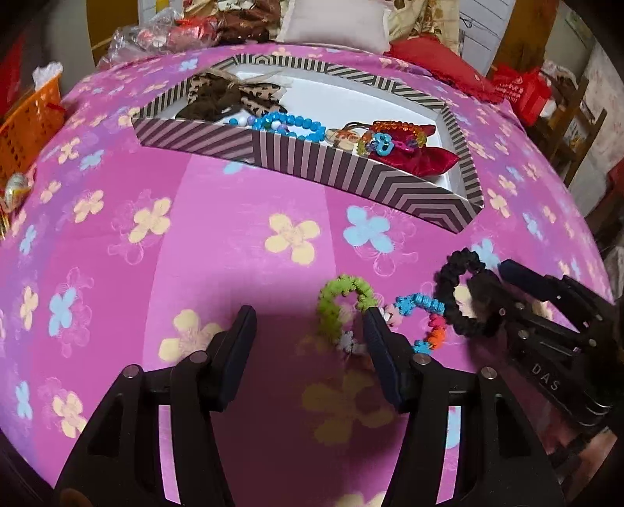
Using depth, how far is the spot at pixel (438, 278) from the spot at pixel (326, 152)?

Approx. 11.6 cm

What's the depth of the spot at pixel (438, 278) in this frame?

Approx. 15.0 cm

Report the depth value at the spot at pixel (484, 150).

Approx. 28.0 cm

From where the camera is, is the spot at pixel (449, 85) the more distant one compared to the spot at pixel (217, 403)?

Yes

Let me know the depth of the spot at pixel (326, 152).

Approx. 15.2 cm

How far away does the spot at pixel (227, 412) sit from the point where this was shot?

Approx. 9.9 cm

